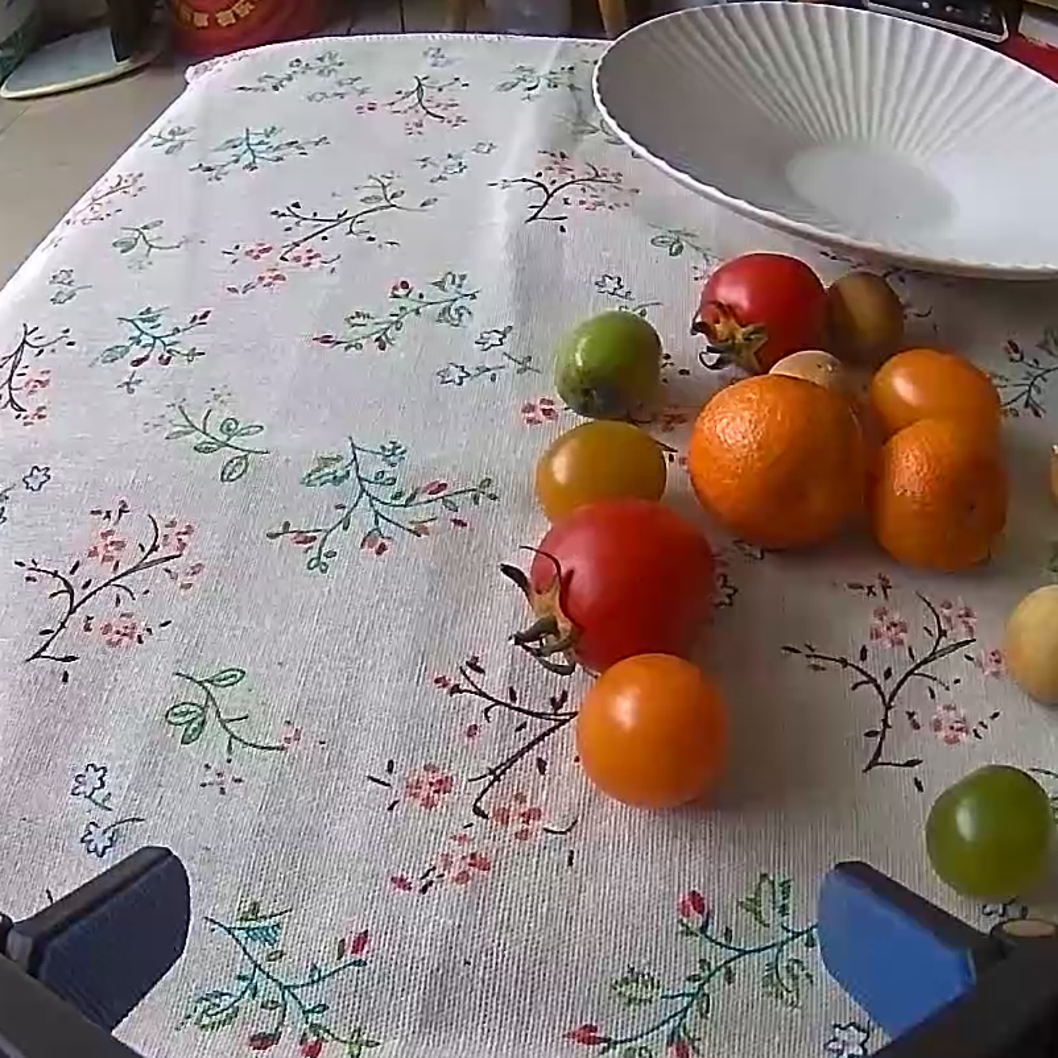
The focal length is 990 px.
Pushing the white ribbed plate @ (873,136) to the orange tomato @ (653,726) moves it, in depth from the camera, closer
Since the orange tomato @ (653,726) won't move, the white ribbed plate @ (873,136) must go to the left in the image to meet it.
The vertical direction in the picture that takes the red tomato @ (764,304) to the white ribbed plate @ (873,136) is up.
